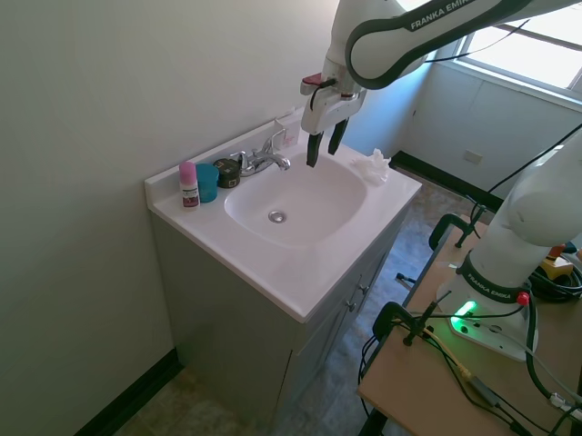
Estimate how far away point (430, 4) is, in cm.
48.1
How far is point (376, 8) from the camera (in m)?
0.59
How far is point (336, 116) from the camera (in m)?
0.73
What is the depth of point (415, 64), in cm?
58.7
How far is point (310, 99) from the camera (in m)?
0.67
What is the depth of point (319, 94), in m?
0.66
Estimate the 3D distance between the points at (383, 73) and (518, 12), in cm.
18.0
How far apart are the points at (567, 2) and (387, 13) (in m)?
0.25
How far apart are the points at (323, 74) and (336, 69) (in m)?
0.04
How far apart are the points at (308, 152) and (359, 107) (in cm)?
16.1
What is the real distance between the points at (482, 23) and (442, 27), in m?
0.05
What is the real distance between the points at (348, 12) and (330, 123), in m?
0.20
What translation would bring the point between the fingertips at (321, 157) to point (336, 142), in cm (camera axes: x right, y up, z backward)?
3.6, 3.7, -0.4
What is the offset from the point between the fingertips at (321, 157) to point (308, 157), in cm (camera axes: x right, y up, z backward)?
-3.2, -0.7, 4.1
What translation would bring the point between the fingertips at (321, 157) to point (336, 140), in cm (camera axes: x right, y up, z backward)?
3.4, 4.1, -0.3
